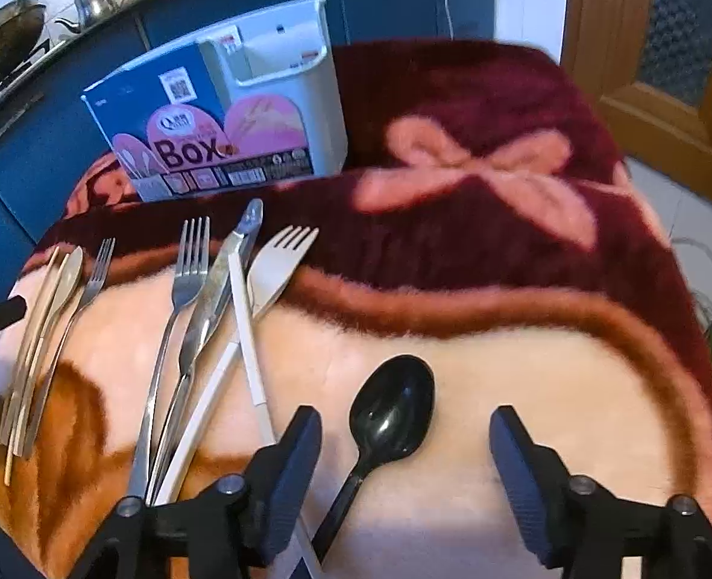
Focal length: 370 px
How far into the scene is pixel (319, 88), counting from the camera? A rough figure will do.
It's about 20 centimetres away.
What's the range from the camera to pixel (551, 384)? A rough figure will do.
13 centimetres.
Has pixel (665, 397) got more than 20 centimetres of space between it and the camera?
No.
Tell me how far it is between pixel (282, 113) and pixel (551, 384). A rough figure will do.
Somewhere around 20 centimetres.
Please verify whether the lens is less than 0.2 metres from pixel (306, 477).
Yes.
